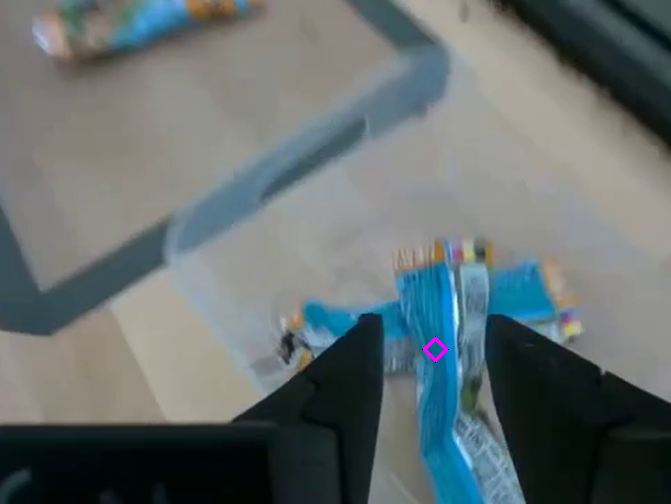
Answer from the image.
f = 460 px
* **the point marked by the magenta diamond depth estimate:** 18.1 cm
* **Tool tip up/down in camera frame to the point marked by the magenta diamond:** down
